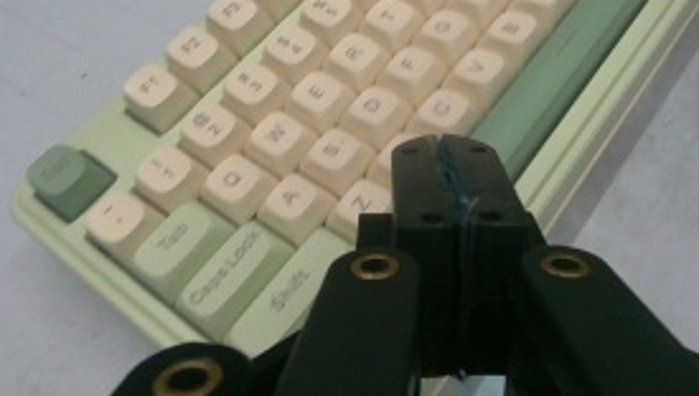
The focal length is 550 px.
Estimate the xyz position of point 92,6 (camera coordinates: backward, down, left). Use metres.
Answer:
(-0.286, -0.093, 0.124)

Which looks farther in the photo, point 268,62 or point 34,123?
point 34,123

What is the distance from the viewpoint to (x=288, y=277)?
0.474 ft

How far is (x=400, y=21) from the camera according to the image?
183 mm

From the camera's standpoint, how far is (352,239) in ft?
0.482

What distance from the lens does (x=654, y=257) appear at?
0.151 meters

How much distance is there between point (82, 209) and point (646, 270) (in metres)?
0.168

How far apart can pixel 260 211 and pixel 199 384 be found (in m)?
0.095

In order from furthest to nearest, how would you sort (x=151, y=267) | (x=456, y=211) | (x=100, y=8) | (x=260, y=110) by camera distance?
(x=100, y=8), (x=260, y=110), (x=151, y=267), (x=456, y=211)

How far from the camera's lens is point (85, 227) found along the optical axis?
17.2 centimetres

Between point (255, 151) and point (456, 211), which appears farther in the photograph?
point (255, 151)

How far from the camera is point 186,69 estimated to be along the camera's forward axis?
18.6 cm

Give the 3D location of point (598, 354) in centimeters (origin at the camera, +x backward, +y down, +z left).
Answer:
(-5.9, 1.8, -2.8)

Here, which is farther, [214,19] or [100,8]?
[100,8]

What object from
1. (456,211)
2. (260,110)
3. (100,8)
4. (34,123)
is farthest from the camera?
(100,8)

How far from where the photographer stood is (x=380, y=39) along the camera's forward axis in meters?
0.184

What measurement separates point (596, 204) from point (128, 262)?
139mm

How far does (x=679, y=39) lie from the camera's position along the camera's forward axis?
189 millimetres

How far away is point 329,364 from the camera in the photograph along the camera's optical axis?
6.1cm

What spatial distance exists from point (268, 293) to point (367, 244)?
5.6 centimetres

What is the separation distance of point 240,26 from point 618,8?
0.123 m

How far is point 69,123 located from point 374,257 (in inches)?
8.13

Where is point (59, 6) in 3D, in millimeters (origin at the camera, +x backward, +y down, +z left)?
(-292, -95, 142)
